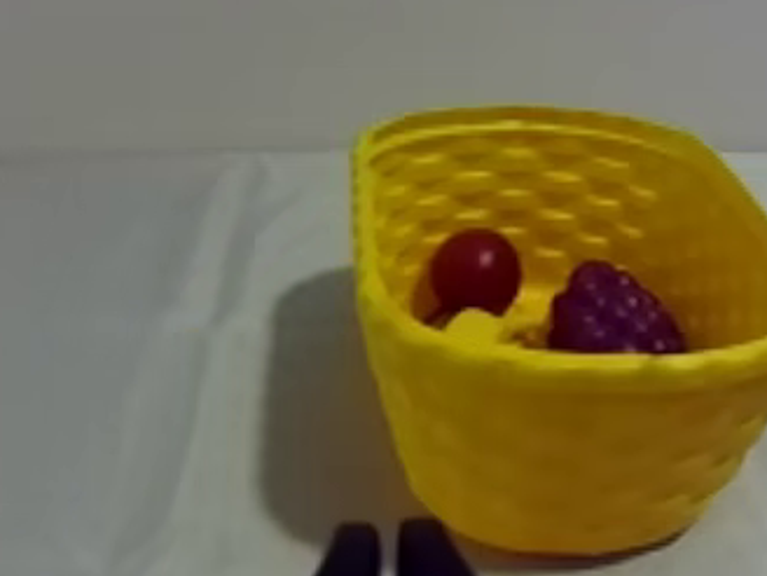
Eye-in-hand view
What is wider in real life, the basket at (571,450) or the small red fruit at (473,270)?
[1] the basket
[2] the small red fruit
[1]
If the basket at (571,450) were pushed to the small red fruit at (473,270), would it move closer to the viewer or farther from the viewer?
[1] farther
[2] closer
[1]
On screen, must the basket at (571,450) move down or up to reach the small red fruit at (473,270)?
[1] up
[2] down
[1]
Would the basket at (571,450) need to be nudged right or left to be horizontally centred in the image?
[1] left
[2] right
[1]
